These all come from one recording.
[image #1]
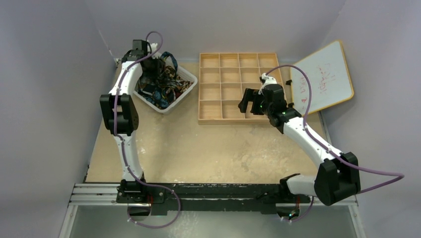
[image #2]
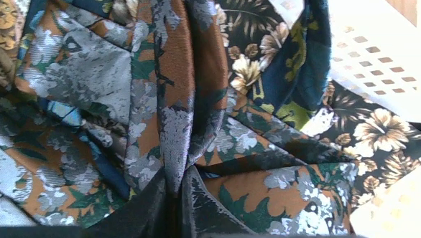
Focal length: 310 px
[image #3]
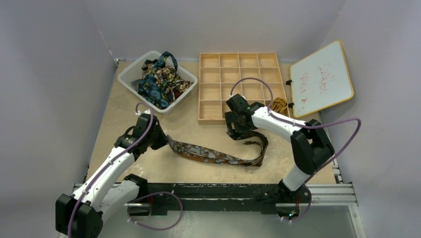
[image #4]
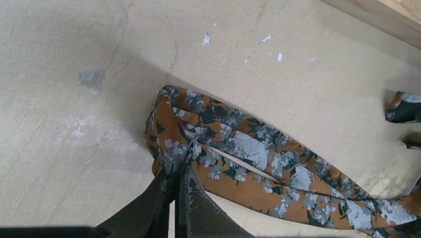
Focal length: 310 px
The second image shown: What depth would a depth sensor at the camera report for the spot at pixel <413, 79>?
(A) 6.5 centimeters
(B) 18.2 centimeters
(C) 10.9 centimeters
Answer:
(B) 18.2 centimeters
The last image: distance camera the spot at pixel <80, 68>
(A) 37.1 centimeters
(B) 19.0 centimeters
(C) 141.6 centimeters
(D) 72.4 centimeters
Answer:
(B) 19.0 centimeters
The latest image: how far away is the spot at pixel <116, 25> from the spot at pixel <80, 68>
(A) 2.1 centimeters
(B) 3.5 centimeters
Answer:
(B) 3.5 centimeters
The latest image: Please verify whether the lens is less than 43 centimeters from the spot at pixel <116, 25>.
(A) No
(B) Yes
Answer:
(B) Yes
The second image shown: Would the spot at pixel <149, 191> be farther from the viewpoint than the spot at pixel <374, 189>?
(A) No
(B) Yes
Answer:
(A) No
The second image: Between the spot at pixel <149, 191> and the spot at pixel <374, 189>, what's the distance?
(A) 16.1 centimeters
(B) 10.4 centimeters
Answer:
(A) 16.1 centimeters
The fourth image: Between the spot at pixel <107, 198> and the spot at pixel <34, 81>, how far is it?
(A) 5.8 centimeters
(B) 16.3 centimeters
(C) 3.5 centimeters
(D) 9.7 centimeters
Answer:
(D) 9.7 centimeters
